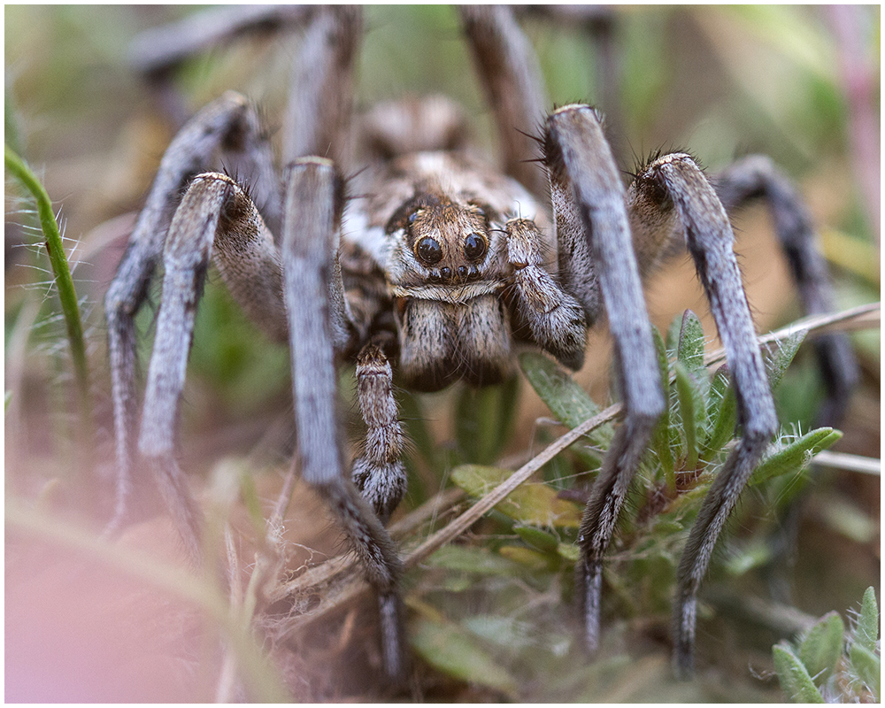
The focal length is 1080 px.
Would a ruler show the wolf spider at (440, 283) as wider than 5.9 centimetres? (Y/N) N
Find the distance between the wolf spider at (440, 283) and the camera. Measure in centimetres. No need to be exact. 4 centimetres
